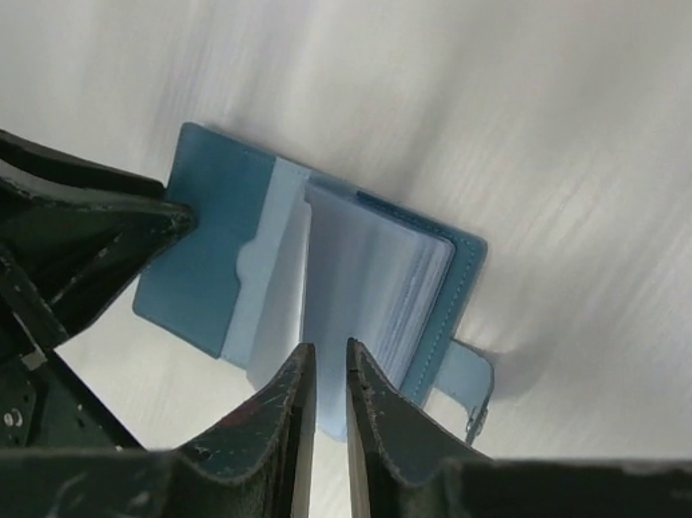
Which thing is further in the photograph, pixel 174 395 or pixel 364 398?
pixel 174 395

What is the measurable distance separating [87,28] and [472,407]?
0.293 m

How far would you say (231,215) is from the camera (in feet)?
0.816

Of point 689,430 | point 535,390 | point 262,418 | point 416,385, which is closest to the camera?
point 262,418

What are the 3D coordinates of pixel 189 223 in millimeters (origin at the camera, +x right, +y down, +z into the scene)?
(-75, -17, 250)

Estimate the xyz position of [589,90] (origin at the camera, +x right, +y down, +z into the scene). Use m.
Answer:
(0.080, -0.055, 0.172)

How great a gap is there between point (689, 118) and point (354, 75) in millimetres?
120

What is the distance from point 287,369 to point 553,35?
142 millimetres

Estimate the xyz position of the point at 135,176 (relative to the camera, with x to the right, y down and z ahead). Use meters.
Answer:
(-0.100, -0.039, 0.250)

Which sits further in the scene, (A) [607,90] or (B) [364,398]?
(A) [607,90]

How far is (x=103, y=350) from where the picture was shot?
1.068 ft

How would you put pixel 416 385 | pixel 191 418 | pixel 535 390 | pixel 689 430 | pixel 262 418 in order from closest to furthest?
1. pixel 262 418
2. pixel 689 430
3. pixel 535 390
4. pixel 416 385
5. pixel 191 418

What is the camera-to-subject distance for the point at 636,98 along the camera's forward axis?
16.6cm

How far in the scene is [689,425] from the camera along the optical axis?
0.540ft

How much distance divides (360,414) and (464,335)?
117mm

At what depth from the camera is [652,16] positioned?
0.531 feet

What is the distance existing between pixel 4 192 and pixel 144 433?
0.620 feet

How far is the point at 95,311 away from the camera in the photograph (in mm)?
221

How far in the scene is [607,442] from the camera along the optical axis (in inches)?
7.00

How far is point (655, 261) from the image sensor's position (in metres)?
0.166

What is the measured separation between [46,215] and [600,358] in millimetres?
206

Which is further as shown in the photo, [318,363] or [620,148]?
[318,363]

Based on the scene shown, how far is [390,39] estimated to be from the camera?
8.15 inches
